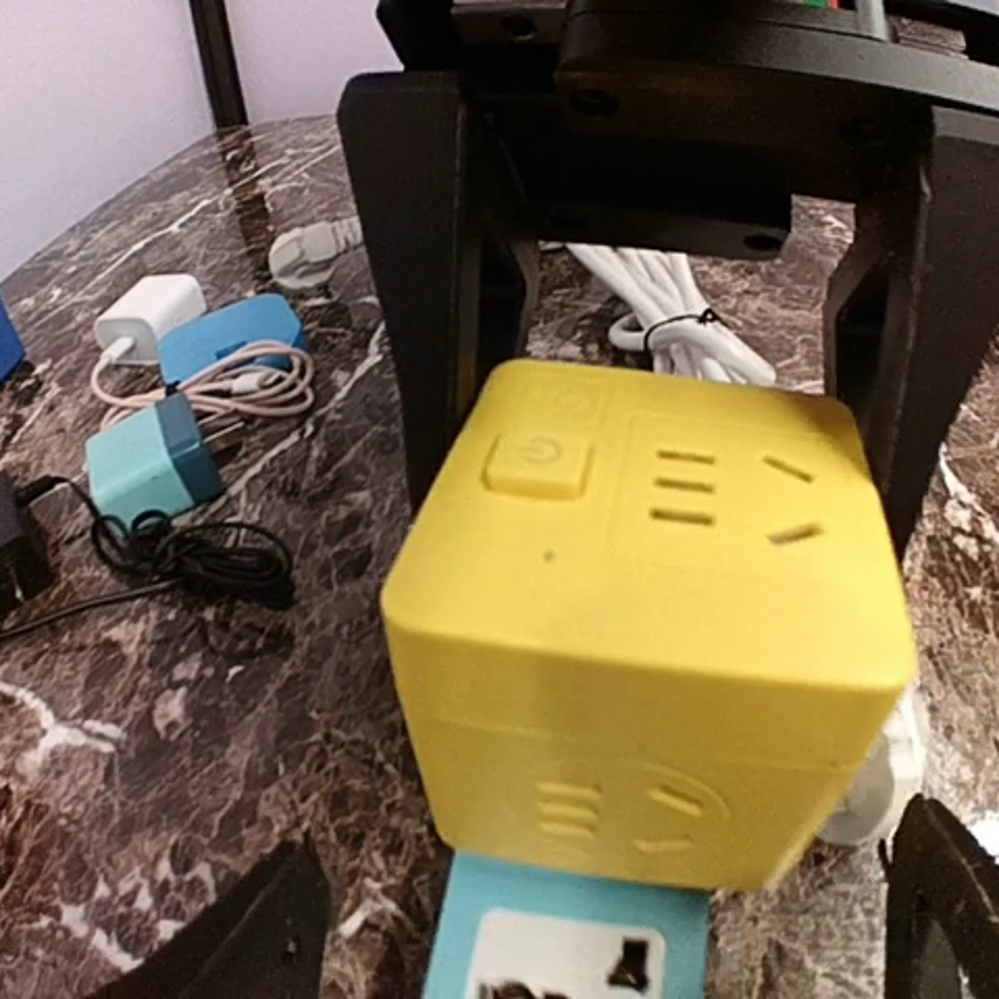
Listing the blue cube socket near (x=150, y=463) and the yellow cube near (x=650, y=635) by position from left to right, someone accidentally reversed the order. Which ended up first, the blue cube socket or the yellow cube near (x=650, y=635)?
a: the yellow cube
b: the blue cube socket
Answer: a: the yellow cube
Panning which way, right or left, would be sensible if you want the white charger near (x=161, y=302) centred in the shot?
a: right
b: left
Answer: b: left
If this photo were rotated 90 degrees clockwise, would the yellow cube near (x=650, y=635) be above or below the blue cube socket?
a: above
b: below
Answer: b: below
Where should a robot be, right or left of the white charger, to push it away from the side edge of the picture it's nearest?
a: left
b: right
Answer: a: left
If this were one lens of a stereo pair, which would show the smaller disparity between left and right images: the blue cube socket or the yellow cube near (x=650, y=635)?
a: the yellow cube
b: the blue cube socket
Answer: b: the blue cube socket
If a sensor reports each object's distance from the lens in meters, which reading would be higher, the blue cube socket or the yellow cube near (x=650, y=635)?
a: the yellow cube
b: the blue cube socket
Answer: b: the blue cube socket
